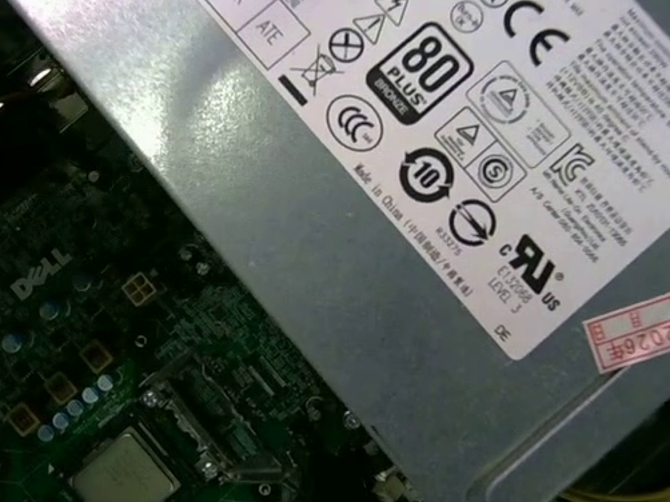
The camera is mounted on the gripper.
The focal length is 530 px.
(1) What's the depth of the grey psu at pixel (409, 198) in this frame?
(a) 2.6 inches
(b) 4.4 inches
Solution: a
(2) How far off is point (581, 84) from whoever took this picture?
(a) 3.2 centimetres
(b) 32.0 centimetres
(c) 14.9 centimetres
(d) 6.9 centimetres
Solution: d
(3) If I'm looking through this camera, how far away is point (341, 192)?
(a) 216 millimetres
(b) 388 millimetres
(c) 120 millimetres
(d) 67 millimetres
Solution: d
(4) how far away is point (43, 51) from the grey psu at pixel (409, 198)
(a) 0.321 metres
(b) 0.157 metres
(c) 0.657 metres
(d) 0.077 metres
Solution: b
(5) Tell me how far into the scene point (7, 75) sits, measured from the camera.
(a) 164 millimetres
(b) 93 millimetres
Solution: a
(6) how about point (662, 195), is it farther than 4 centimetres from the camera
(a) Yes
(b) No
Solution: a
